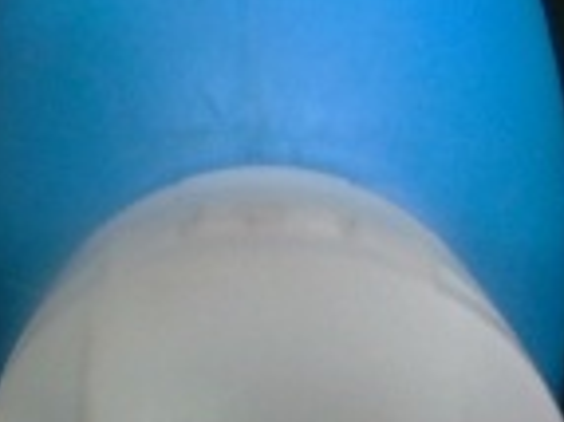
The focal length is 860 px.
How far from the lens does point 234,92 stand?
7.0 centimetres

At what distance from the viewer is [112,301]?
0.190 ft

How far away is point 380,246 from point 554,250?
0.081 ft

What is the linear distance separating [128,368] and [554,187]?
0.045m

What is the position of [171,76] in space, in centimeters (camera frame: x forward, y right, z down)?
(7.0, -0.9, -1.1)

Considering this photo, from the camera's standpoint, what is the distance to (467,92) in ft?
0.248

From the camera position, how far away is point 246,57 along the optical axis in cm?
7.0

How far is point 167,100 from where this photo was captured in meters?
0.070

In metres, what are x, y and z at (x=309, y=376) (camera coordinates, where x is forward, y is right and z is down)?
(0.055, 0.001, 0.010)

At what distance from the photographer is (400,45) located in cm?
7.3

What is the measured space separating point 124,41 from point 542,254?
41mm

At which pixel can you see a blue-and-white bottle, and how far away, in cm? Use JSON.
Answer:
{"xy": [270, 151], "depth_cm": 7.0}

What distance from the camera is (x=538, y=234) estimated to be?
79 mm

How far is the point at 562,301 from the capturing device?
0.268 ft
